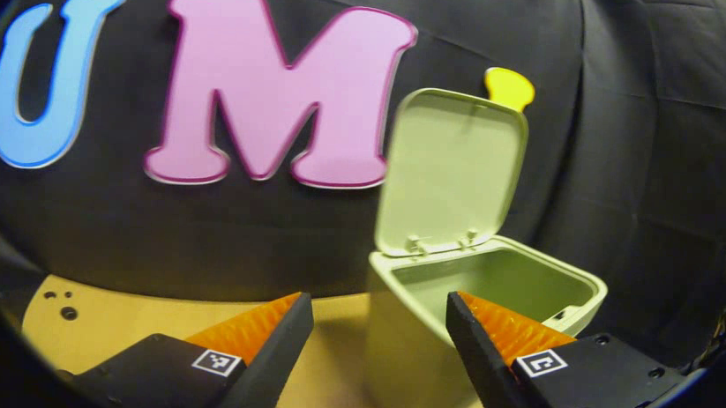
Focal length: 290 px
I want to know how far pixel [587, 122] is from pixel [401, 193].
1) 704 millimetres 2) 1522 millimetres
1

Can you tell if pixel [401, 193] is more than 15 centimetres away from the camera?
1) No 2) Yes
2

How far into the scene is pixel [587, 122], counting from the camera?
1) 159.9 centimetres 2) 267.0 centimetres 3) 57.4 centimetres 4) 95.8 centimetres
3

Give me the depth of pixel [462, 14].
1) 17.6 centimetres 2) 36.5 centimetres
2

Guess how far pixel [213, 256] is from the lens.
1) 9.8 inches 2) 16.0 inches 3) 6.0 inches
2

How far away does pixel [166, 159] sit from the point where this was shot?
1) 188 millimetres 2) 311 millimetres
2

